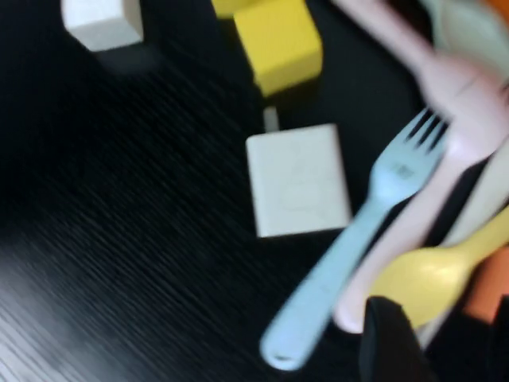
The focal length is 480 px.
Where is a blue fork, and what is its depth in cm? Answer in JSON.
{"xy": [349, 247], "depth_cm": 25.2}
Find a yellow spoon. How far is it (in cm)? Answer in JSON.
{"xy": [421, 279], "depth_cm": 23.6}
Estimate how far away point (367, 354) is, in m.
0.098
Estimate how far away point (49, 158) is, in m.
0.287
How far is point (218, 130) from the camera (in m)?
0.276
